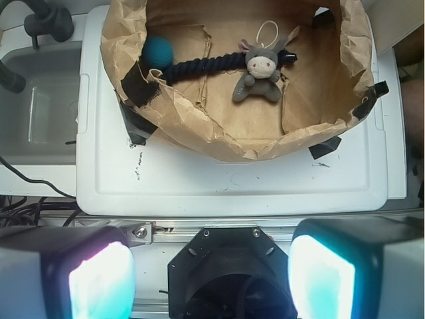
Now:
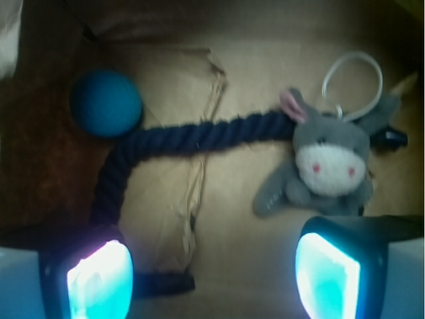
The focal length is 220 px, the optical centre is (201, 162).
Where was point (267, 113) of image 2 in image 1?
[232, 53]
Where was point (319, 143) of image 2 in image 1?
[255, 57]
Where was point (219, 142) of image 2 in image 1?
[212, 67]
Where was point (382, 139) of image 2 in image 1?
[285, 58]
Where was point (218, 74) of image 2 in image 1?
[208, 37]
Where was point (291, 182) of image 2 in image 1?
[246, 76]
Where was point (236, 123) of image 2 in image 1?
[219, 58]
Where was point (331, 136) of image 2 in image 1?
[259, 53]
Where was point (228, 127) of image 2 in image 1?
[215, 60]
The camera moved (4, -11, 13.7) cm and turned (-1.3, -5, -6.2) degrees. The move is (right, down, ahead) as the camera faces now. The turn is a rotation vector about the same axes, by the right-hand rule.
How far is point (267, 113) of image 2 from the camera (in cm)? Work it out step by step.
Same point in image 1: (232, 53)
Lens distortion: small
Without the rotation = (232, 53) rotated by (1.3, 5, 6.2) degrees = (265, 50)
Shift in y = 50 - 113 = -63 px
Pixels from centre = 50 - 162 = -112 px
Depth = (focal length × move down - pixels from centre × move ahead) / shift = (220 × (-11) - (-112) × 13.7) / (-63) = (-2420 - (-1534.4)) / (-63) = -885.6 / (-63) = 14.1 cm
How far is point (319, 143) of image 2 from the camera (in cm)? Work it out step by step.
Same point in image 1: (255, 57)
Lens distortion: small
Without the rotation = (255, 57) rotated by (1.3, 5, 6.2) degrees = (288, 56)
Shift in y = 56 - 143 = -87 px
Pixels from centre = 56 - 162 = -106 px
Depth = (focal length × move down - pixels from centre × move ahead) / shift = (220 × (-11) - (-106) × 13.7) / (-87) = (-2420 - (-1452.2)) / (-87) = -967.8 / (-87) = 11.1 cm
